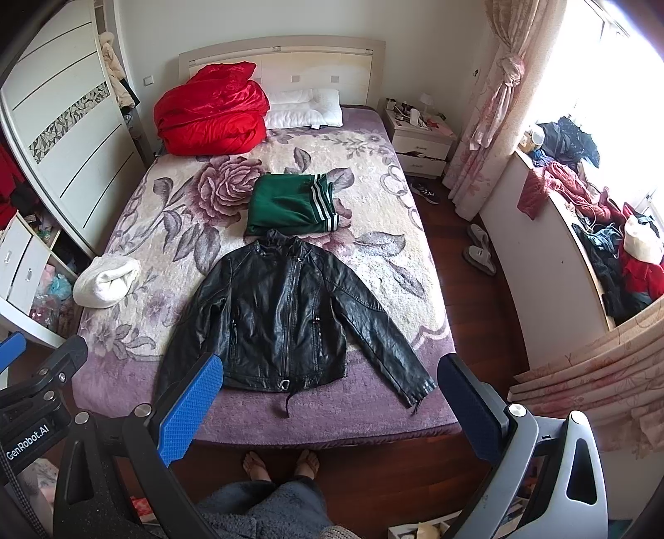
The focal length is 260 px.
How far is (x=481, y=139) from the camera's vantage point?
1.338 m

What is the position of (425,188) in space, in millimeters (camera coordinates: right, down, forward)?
(797, -797, 1985)

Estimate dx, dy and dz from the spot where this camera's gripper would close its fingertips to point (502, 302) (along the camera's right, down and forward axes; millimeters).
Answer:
(1204, 115, 1389)

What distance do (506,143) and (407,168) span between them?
2.952 feet

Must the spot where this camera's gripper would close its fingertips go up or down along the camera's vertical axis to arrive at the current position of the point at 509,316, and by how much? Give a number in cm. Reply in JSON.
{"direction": "down", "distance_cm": 21.0}

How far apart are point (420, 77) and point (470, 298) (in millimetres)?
1779

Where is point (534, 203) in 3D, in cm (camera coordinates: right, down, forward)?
(123.7, -47.5, 115.3)

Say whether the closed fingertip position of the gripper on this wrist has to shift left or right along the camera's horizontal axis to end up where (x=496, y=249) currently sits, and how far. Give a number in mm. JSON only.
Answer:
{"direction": "right", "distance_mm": 1255}

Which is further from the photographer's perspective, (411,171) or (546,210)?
(411,171)

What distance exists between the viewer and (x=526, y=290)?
1.344 m

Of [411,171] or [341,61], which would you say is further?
[411,171]

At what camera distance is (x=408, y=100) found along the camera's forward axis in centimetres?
169.6

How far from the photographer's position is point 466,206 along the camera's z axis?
179.2 centimetres

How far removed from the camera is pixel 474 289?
155.1 centimetres

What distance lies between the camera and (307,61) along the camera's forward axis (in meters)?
1.316

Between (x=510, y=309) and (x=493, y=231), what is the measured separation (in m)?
0.614

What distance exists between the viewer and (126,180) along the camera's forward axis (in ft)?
4.821

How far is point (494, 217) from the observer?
1.635 m

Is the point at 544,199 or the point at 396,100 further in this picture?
the point at 396,100

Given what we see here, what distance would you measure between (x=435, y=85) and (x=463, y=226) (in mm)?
1248

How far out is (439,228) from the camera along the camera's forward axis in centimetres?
177.8

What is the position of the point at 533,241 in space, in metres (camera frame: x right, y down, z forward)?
(1.282, -0.256, 1.244)

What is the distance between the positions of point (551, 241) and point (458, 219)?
0.853 m

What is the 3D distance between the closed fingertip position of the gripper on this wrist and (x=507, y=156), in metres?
1.923

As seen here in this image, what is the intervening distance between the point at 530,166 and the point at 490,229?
0.642m
